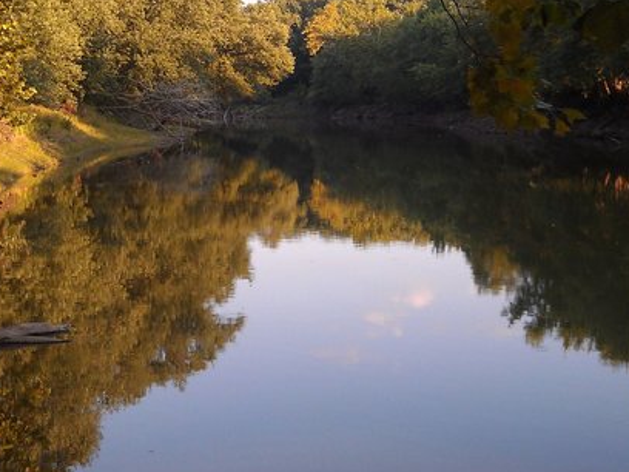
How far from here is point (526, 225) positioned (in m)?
26.3

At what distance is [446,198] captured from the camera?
109ft

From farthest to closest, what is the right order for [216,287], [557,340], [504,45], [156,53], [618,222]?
[156,53], [618,222], [216,287], [557,340], [504,45]

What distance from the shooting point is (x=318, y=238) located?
26.8 metres

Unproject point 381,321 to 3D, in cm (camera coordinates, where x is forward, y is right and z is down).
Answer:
(1719, 115, 146)

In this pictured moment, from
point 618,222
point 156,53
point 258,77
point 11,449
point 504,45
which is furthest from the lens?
point 258,77

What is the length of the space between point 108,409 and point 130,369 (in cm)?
163

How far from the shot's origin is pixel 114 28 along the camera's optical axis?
1862 inches

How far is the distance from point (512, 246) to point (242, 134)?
54.9 meters

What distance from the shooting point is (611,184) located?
114 ft

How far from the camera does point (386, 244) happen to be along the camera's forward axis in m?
25.5

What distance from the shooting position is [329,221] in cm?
2970

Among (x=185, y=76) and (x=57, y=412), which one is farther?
(x=185, y=76)

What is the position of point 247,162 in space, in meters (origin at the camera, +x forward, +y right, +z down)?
(49.56, -3.24, -3.57)

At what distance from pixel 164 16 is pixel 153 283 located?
3789 centimetres

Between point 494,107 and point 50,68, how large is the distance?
1353 inches

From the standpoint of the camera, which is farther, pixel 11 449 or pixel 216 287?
pixel 216 287

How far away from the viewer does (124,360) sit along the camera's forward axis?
14.5 m

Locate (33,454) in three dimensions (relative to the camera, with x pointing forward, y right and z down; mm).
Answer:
(10686, -2898, 2258)

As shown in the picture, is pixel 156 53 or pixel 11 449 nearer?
pixel 11 449

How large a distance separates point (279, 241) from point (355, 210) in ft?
19.3

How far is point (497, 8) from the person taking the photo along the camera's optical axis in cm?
258

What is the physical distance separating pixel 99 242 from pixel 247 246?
3.63m
